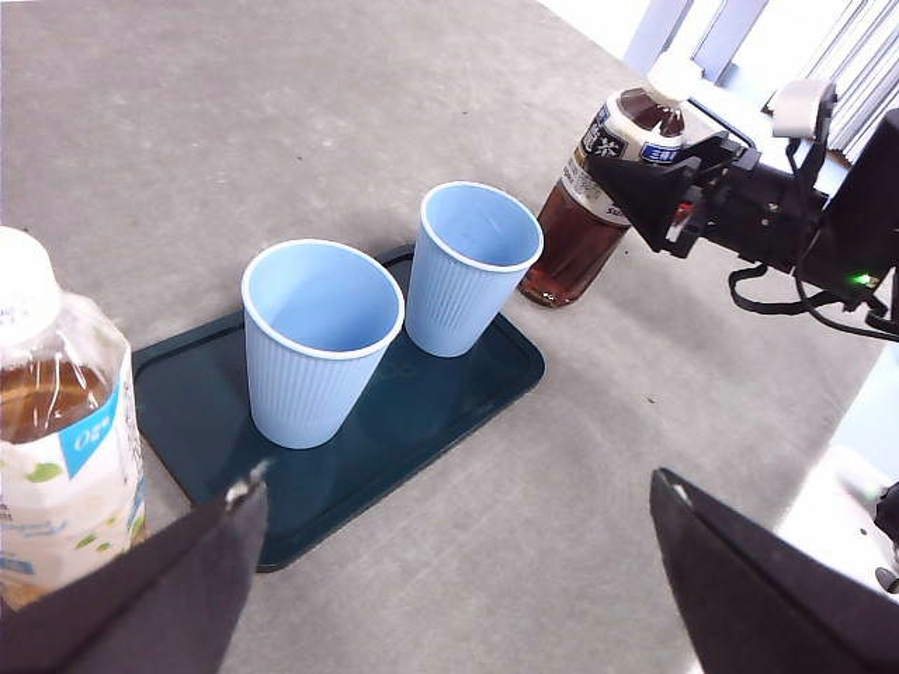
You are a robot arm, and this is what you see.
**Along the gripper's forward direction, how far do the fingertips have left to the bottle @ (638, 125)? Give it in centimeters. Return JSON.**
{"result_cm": 33.2}

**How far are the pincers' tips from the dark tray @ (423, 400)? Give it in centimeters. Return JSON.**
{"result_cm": 32.2}

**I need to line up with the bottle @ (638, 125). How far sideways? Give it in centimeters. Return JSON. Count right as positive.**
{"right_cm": 11.5}

